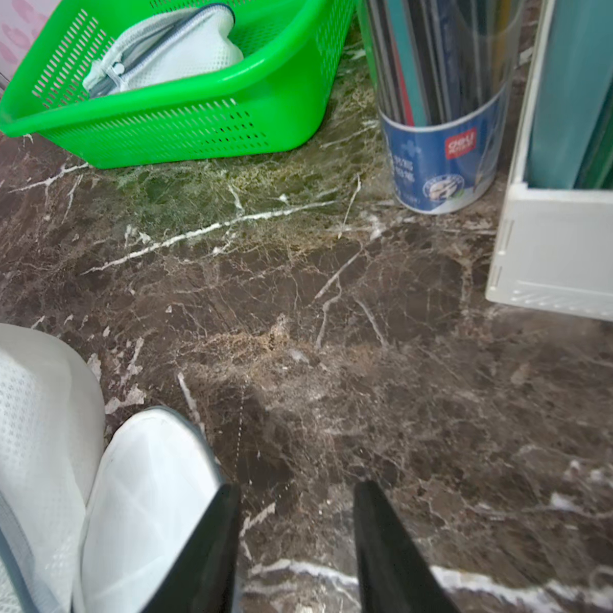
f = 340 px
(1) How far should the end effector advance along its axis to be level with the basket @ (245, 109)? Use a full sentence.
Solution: The remaining forward travel before the fingers are even with the basket is 9 inches.
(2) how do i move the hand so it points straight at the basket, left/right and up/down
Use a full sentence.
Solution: Before approaching the basket, the arm must first move 1 inch left and 4 inches up.
